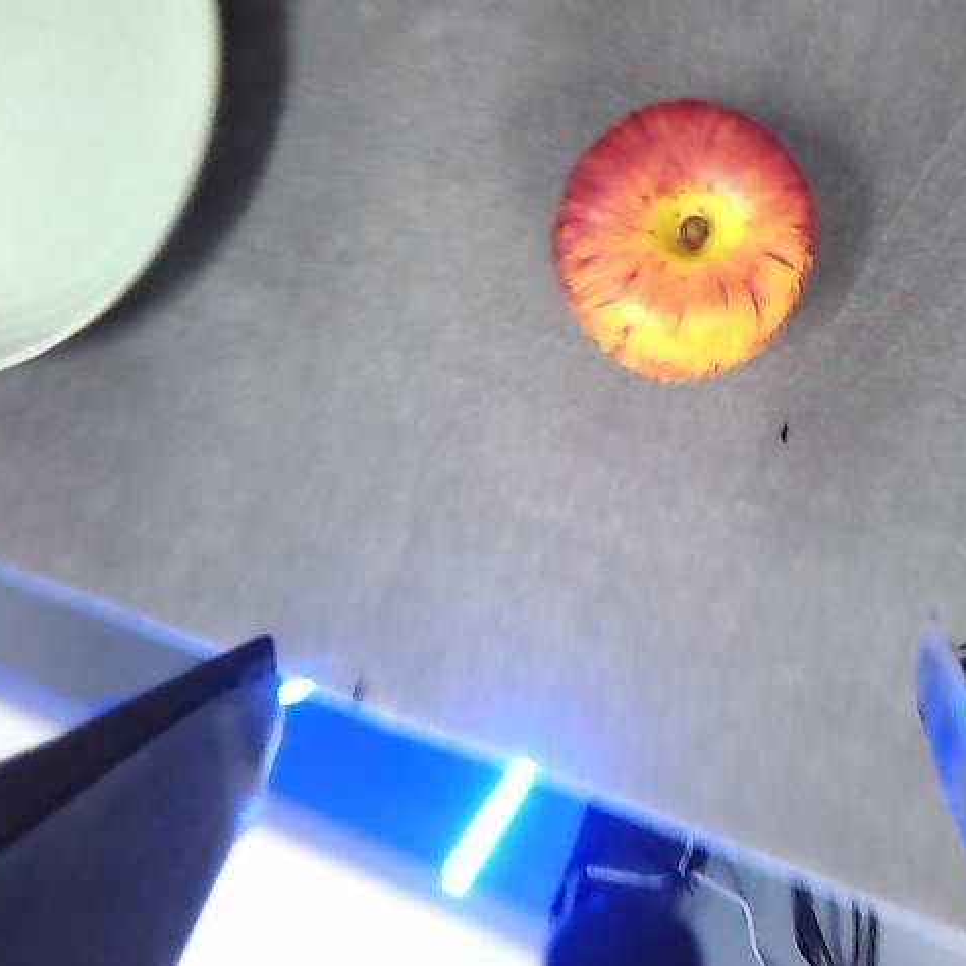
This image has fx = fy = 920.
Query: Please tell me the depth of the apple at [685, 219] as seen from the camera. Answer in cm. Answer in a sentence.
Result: Looking through the camera, the apple at [685, 219] is about 23.0 cm away.
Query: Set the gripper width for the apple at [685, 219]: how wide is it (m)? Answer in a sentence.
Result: The physical width of the apple at [685, 219] comes out to 0.066 m.
